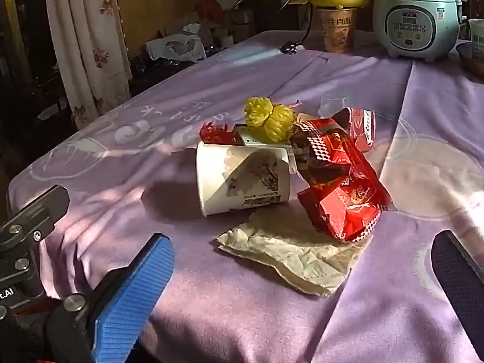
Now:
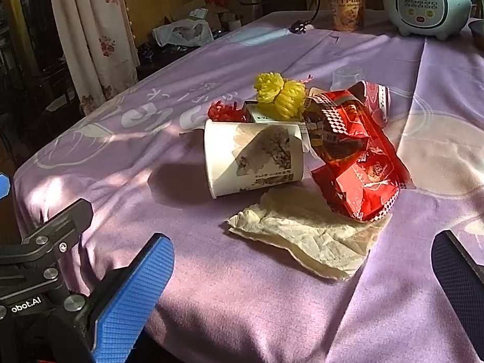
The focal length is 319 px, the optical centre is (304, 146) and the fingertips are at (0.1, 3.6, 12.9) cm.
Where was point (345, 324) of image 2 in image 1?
[326, 337]
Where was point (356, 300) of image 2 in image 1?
[337, 315]
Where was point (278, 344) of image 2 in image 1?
[264, 354]
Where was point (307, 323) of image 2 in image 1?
[291, 336]
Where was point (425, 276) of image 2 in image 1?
[404, 293]
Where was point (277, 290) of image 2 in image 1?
[264, 304]
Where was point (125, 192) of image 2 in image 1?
[119, 208]
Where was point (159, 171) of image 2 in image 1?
[152, 188]
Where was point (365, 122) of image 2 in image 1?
[348, 149]
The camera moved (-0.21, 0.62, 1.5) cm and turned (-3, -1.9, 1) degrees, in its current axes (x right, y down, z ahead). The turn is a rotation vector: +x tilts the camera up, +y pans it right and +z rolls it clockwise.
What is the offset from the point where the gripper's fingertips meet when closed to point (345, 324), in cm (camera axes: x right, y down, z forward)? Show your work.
Match in image 1: (326, 337)
Lens distortion: too large to triangulate
Depth by eye ≈ 16.8 cm
Right of the camera ≈ 2.4 cm
Down from the camera ≈ 10.6 cm
Offset = (right, down, depth) - fingertips = (2.4, 10.6, 16.8) - (0.1, 3.6, 12.9) = (2.3, 7.0, 3.9) cm
If I closed now, would that point be between the fingertips? no
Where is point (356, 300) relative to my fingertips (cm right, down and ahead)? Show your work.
Match in image 1: (337, 315)
Lens distortion: too large to triangulate
Depth by eye ≈ 18.1 cm
Right of the camera ≈ 3.2 cm
Down from the camera ≈ 9.6 cm
Offset = (right, down, depth) - fingertips = (3.2, 9.6, 18.1) - (0.1, 3.6, 12.9) = (3.1, 6.0, 5.2) cm
If I closed now, would that point be between the fingertips? no
